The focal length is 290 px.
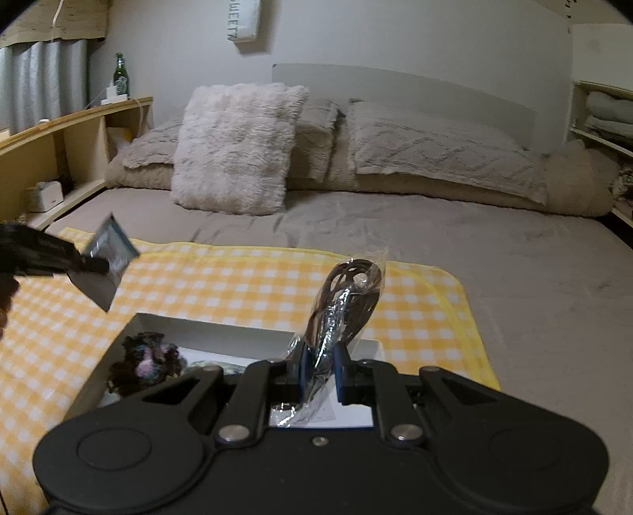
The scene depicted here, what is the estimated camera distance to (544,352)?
1.165ft

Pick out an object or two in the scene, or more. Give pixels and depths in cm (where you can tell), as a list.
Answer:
- bagged cord (348, 297)
- box (214, 335): 33.5 cm

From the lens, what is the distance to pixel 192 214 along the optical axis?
716mm

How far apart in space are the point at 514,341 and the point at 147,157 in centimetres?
107.0

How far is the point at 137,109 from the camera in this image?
0.948m

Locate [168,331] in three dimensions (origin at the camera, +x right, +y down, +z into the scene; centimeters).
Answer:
(-20.2, 7.3, 33.9)

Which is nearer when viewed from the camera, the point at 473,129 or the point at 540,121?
the point at 473,129

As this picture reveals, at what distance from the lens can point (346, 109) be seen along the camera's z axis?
3.272 feet

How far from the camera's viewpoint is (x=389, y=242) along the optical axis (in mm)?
612

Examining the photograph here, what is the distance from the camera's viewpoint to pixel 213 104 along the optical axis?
0.664 metres

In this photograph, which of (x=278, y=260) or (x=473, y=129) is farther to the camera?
(x=473, y=129)

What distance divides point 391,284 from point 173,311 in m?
0.360

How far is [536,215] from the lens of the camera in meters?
0.797

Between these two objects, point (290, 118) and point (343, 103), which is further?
point (343, 103)

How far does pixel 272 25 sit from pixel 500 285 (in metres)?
1.190

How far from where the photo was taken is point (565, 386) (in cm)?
29.7

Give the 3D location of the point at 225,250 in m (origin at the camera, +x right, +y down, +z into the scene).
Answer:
(-0.195, -0.048, 0.557)

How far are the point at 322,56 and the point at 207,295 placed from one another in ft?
3.347
